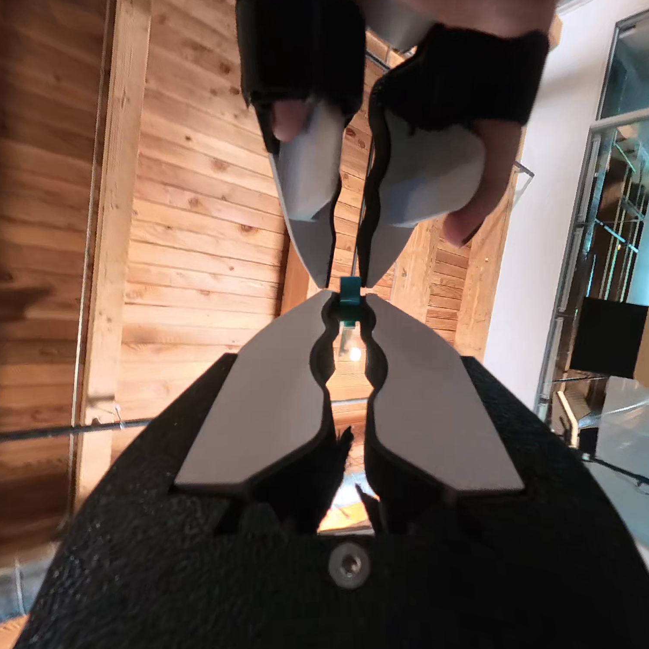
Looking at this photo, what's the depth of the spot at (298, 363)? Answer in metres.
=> I'd estimate 0.093 metres.
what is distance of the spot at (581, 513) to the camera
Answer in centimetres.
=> Roughly 5.7 centimetres.
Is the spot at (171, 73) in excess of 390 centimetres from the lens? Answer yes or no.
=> no
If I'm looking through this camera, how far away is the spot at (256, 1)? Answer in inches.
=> The spot at (256, 1) sits about 3.3 inches away.
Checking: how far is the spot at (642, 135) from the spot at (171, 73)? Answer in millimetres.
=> It's about 3935 millimetres.
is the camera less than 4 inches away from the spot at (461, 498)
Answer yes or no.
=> yes
